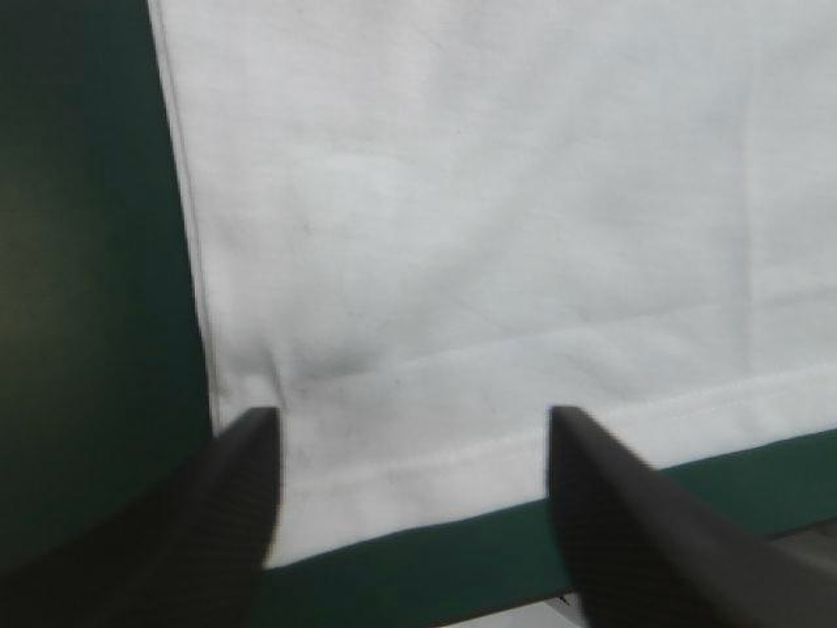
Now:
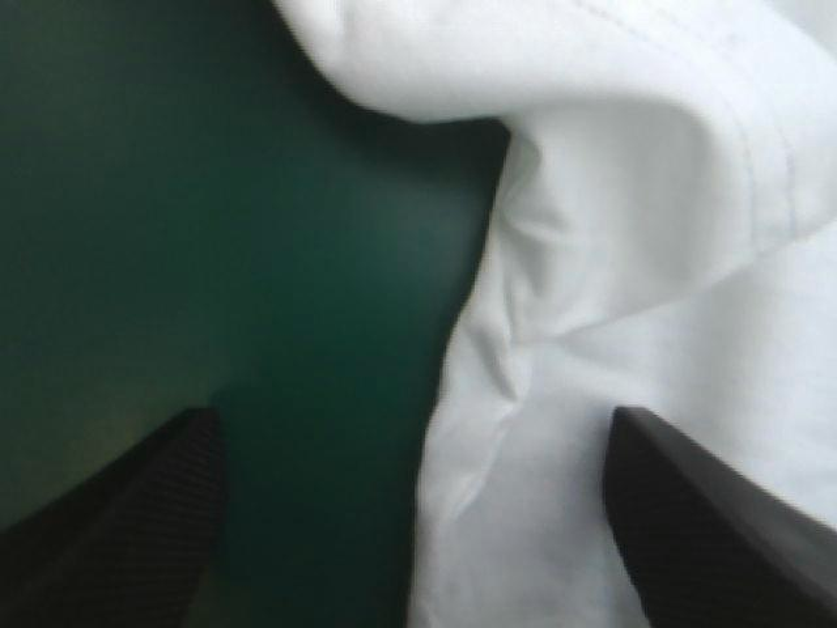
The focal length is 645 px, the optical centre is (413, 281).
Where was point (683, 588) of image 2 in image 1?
on the gripper
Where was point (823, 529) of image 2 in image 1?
on the gripper
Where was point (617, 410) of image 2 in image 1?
on the gripper
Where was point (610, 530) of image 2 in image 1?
on the gripper
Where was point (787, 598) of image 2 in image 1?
on the gripper
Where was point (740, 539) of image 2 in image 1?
on the gripper
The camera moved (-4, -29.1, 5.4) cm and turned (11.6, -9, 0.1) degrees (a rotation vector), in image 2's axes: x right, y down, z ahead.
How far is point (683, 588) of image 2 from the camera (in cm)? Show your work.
Match in image 1: it moves with the camera, so can't triangulate
Estimated depth ≈ 9.1 cm
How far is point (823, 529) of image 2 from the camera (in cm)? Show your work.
Match in image 1: it moves with the camera, so can't triangulate
Estimated depth ≈ 7.8 cm
